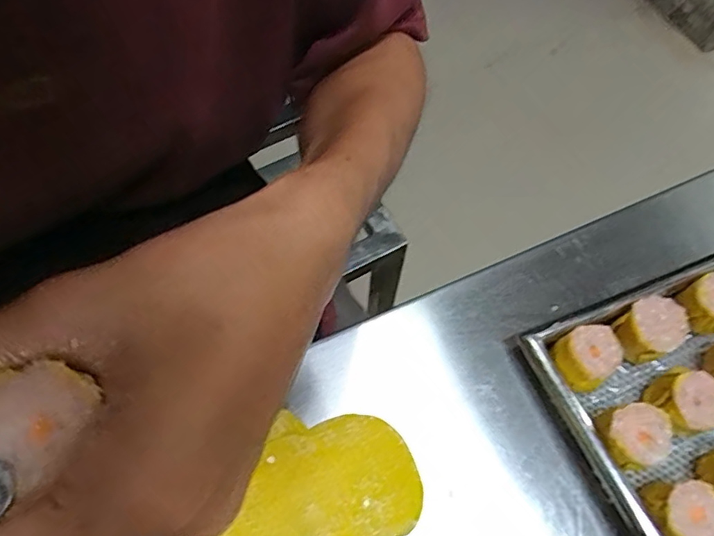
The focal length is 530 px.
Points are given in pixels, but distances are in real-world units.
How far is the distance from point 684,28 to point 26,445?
7.863 feet

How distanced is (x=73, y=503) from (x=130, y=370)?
0.033m

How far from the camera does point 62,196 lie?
32.5 cm

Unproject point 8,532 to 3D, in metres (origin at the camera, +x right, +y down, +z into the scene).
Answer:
(-0.084, 0.063, 0.128)

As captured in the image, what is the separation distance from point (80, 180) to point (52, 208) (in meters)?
0.032

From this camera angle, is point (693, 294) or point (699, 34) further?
point (699, 34)

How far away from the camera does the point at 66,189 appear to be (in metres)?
0.320

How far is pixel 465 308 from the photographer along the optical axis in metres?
0.363

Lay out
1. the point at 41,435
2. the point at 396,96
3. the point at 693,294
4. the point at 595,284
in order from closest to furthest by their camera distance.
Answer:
the point at 41,435, the point at 396,96, the point at 693,294, the point at 595,284

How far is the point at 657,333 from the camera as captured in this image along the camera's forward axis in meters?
0.328

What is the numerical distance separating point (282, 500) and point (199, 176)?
21.8cm

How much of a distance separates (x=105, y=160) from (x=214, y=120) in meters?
0.067

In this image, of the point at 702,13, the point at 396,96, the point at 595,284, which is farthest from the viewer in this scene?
the point at 702,13

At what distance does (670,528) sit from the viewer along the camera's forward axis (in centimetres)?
27.7

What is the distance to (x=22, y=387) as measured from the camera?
0.460ft

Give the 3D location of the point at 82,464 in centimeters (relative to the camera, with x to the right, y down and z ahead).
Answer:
(-6.6, 4.7, 12.8)

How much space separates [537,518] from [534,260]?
16.7cm

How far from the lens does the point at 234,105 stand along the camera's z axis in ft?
1.072

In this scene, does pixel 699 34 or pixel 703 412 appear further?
pixel 699 34

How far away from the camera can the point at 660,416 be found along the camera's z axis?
0.983 feet

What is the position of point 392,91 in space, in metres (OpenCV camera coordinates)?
(0.020, -0.101, 0.304)

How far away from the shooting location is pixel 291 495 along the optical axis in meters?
0.305

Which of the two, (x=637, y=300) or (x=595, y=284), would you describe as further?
(x=595, y=284)
